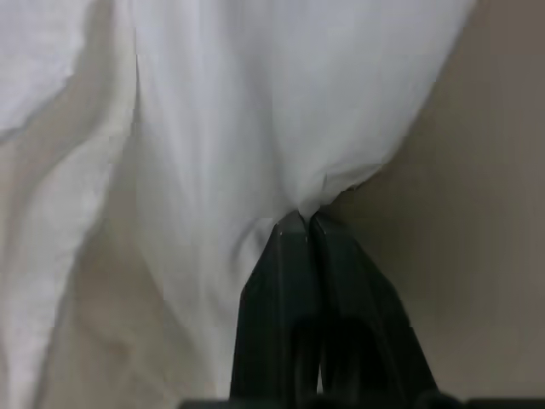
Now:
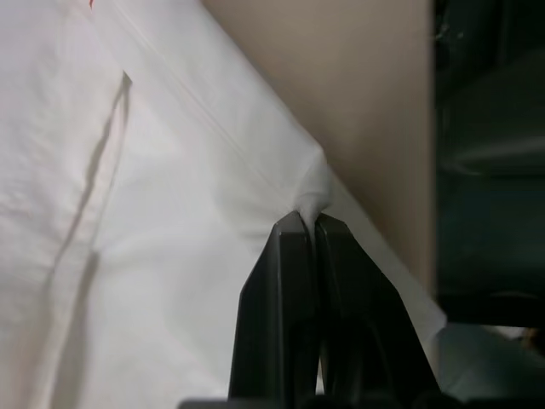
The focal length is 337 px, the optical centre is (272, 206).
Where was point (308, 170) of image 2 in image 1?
moved
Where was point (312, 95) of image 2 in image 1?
out of view
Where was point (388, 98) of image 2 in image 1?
out of view
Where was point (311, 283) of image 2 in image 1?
on the gripper
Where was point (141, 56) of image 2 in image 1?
out of view
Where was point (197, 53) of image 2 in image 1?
out of view
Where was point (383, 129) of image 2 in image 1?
out of view
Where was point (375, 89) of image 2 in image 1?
out of view
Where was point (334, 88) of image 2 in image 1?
out of view
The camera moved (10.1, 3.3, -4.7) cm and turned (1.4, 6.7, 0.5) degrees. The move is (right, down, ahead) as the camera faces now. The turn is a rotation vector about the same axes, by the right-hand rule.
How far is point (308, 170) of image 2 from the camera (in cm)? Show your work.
In image 1: it moved, so can't triangulate
Depth ≈ 9.9 cm
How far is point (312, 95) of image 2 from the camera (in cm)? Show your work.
In image 1: out of view, so can't triangulate
Depth ≈ 10.7 cm
